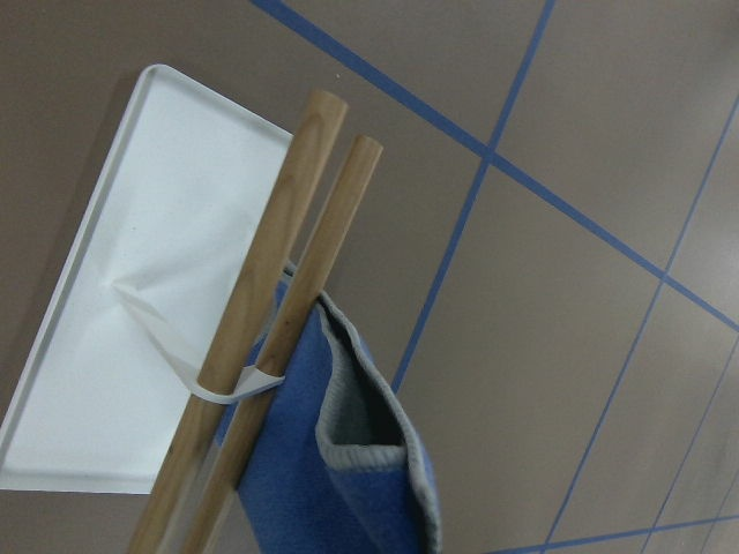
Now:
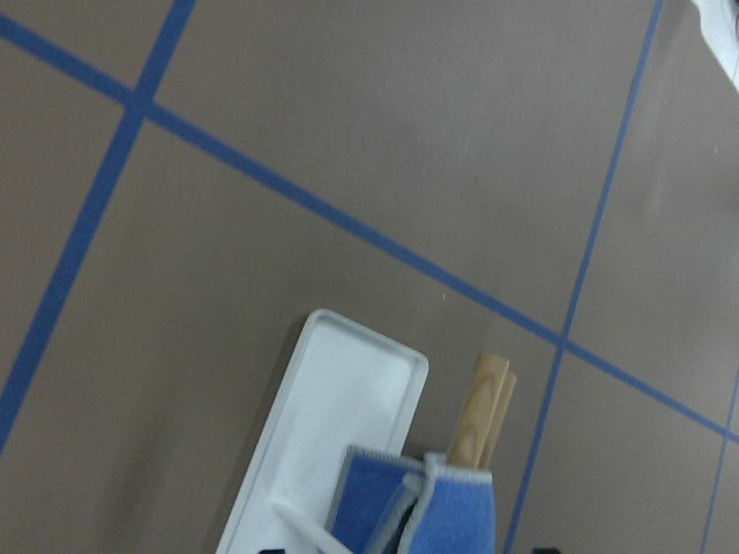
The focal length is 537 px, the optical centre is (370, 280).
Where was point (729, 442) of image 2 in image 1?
[664, 285]
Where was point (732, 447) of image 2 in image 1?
[667, 290]
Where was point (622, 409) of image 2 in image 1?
[551, 238]
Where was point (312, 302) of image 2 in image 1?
[148, 56]
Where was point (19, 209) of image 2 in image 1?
out of view
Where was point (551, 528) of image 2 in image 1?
[455, 349]
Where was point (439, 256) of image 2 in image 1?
[332, 20]
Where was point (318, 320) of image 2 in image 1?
[155, 77]
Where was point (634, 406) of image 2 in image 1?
[564, 237]
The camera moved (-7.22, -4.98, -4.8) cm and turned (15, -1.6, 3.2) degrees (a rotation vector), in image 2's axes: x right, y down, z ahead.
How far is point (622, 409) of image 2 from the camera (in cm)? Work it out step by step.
Match in image 1: (551, 238)
Lens distortion: small
Without the rotation = (551, 238) rotated by (-15, 1.6, -3.2) degrees = (571, 369)
Shift in x = 571 - 622 = -51 px
Pixels from centre = 571 - 370 = 201 px
Depth = (focal length * move right - pixels from centre * move ahead) / shift = (537 * (-7.22) - 201 * (-4.8)) / (-51) = (-3877.14 - (-964.8)) / (-51) = -2912.34 / (-51) = 57.1 cm
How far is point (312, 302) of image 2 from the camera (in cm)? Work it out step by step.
Match in image 1: (148, 56)
Lens distortion: small
Without the rotation = (148, 56) rotated by (-15, 1.6, -3.2) degrees = (172, 220)
Shift in x = 172 - 312 = -140 px
Pixels from centre = 172 - 370 = -198 px
Depth = (focal length * move right - pixels from centre * move ahead) / shift = (537 * (-7.22) - (-198) * (-4.8)) / (-140) = (-3877.14 - 950.4) / (-140) = -4827.54 / (-140) = 34.5 cm
